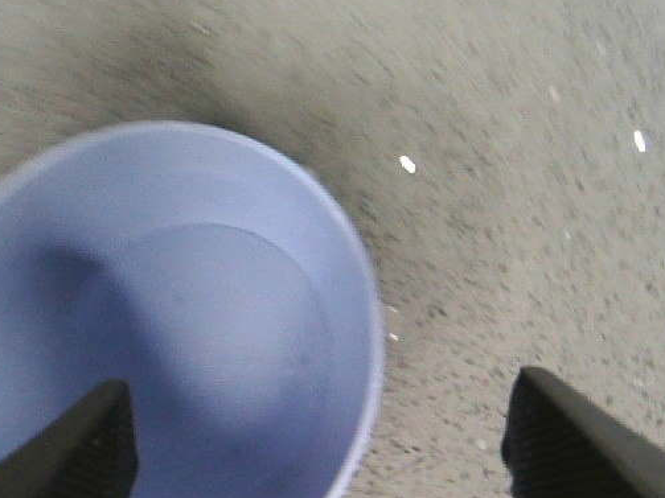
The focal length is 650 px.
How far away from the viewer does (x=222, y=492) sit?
0.798 ft

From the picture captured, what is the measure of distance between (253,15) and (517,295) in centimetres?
17.9

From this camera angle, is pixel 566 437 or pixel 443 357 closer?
pixel 566 437

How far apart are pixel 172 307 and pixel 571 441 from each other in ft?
0.66

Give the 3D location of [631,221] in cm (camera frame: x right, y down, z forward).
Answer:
(12.1, -1.1, 26.6)

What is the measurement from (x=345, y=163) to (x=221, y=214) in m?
0.06

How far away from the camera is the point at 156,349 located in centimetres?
26.3

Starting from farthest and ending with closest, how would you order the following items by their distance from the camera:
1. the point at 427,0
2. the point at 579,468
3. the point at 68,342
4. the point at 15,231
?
the point at 427,0 > the point at 68,342 > the point at 15,231 > the point at 579,468

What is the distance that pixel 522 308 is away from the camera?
26.2 cm

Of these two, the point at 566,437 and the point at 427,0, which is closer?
the point at 566,437

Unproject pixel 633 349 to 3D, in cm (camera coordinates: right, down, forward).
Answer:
(11.6, 3.9, 25.3)

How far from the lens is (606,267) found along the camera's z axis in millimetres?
262

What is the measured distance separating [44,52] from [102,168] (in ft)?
0.38

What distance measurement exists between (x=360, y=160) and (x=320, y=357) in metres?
0.09

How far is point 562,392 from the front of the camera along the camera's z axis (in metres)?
0.10

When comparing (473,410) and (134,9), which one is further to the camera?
(134,9)

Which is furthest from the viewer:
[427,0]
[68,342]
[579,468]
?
[427,0]

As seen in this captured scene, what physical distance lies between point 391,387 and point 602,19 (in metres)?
0.19

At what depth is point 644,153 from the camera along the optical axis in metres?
0.27

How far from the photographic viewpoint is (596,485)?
0.09 meters

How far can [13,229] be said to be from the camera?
23.4 centimetres

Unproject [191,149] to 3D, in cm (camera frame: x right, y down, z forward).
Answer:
(-5.2, -3.6, 23.7)

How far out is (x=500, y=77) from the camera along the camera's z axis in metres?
0.29
